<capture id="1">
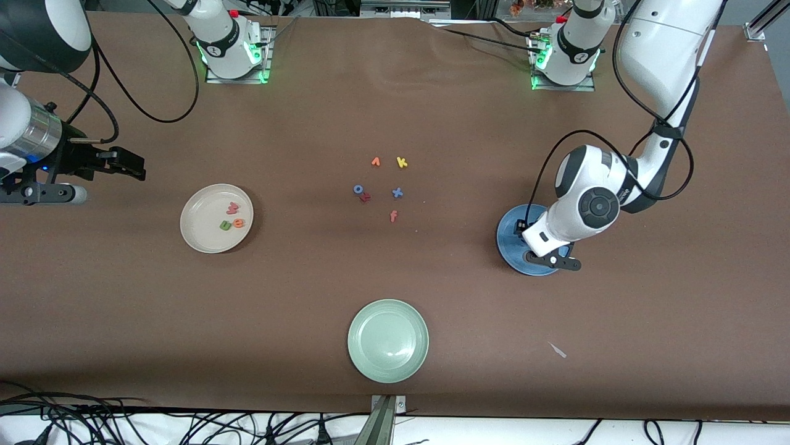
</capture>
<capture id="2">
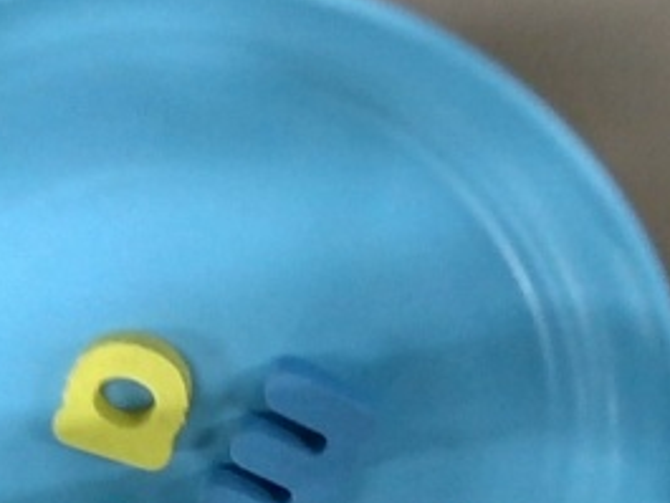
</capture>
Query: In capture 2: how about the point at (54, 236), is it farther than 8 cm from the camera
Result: yes
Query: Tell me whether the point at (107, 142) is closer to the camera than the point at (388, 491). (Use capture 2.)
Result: yes
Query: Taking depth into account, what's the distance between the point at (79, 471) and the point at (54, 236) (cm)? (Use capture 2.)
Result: 5.1 cm
